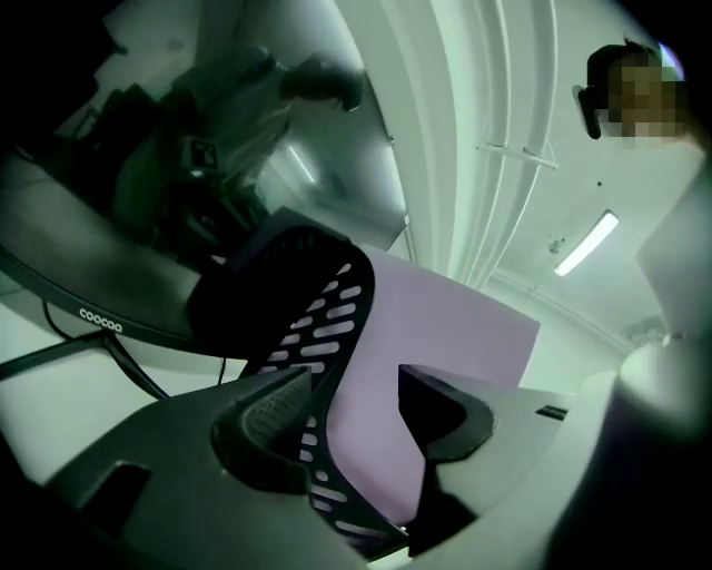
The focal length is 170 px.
(1) Quick one: depth of point <437, 178>?
Solution: The camera is 37.7 in from point <437, 178>.
(2) Quick one: depth of point <413, 164>?
Solution: The camera is 30.5 in from point <413, 164>.
(3) Quick one: depth of point <433, 193>?
Solution: The camera is 36.5 in from point <433, 193>.
(4) Quick one: depth of point <353, 177>?
Solution: The camera is 7.5 in from point <353, 177>.
(5) Quick one: depth of point <336, 372>?
Solution: The camera is 5.3 in from point <336, 372>.
(6) Quick one: depth of point <417, 216>?
Solution: The camera is 44.5 in from point <417, 216>.
